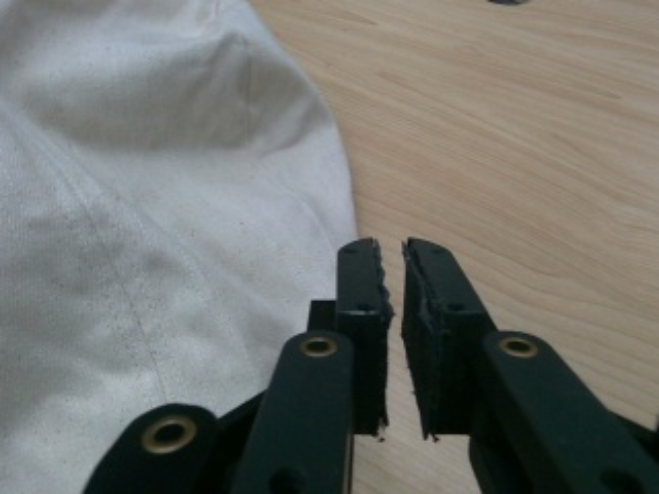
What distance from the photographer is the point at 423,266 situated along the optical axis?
0.302 ft

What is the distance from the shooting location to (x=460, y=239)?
0.704 feet

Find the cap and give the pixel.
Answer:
(112, 206)

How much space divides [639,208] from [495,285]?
9.4cm

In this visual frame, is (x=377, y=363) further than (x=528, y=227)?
No

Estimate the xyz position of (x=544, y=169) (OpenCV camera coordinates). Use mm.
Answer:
(118, -42, 239)

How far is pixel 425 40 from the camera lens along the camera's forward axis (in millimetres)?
318

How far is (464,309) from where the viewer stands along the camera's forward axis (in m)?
0.075

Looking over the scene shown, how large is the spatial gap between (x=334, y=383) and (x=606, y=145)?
257mm

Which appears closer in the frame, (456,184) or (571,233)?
(571,233)

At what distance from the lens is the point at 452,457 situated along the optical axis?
15.9cm

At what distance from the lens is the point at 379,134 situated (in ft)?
0.856

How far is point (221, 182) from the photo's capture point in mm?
235

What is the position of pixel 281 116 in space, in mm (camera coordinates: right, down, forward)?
(-27, -73, 252)

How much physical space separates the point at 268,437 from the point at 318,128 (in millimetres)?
221

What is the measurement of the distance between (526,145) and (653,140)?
75mm

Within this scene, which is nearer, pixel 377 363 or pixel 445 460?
pixel 377 363

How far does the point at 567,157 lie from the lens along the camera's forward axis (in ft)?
0.800
